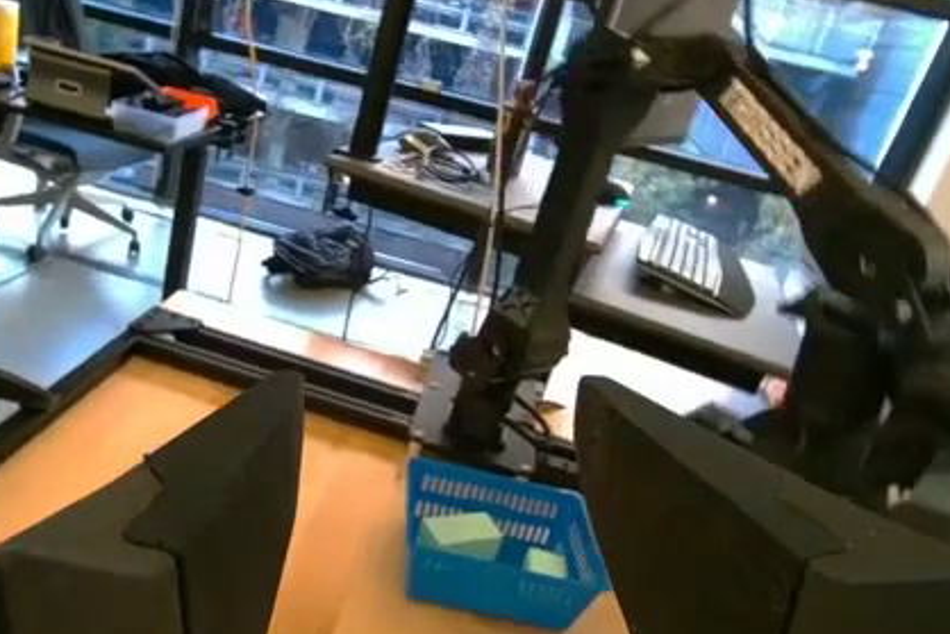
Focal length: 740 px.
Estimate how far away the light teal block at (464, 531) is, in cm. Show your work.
True size ≈ 6.5 cm
Edges: (421, 522), (500, 540)
Size in pixels = √((500 - 421)² + (540 - 522)²) = 81 px
Depth = focal length × true size / size in pixels = 740 × 6.5 / 81 = 59.4 cm
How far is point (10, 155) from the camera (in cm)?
289.9
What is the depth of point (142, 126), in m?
1.906
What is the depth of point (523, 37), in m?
2.898
